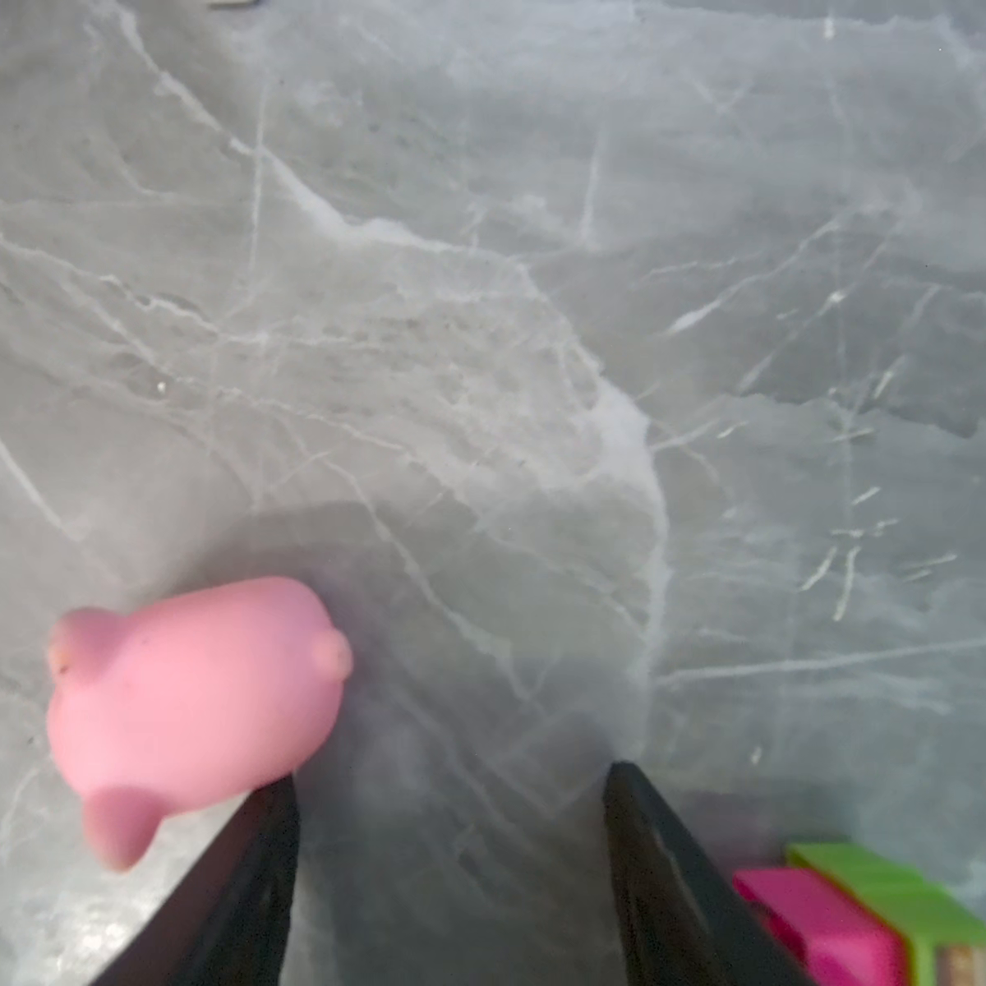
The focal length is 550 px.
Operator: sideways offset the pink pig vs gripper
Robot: left by 35 mm
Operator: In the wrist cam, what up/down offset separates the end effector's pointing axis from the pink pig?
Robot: up by 26 mm
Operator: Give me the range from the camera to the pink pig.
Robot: 79 mm
